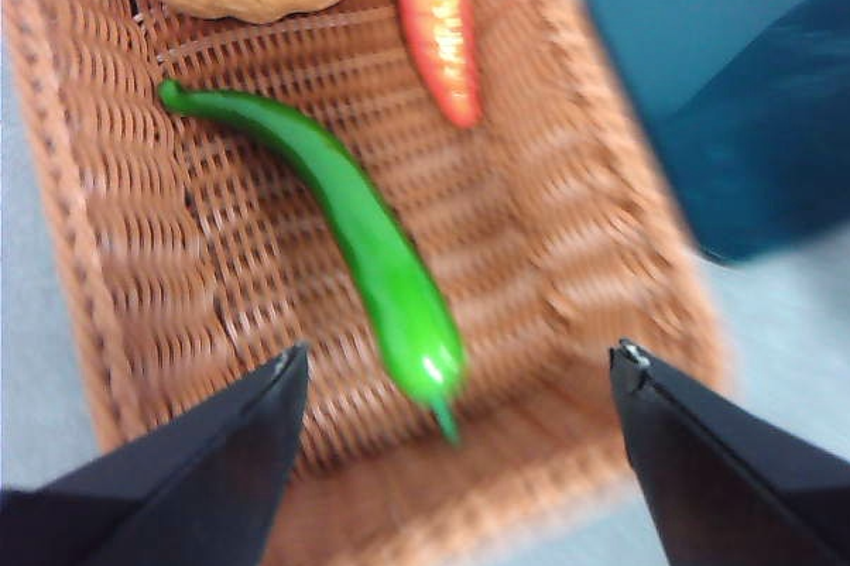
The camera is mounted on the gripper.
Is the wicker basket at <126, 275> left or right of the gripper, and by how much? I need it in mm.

105 mm to the left.

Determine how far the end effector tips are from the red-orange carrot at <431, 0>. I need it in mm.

177 mm.

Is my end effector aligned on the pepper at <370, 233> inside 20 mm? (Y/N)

N.

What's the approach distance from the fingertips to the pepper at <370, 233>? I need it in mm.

101 mm.

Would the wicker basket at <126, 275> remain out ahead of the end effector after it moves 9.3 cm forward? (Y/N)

N.

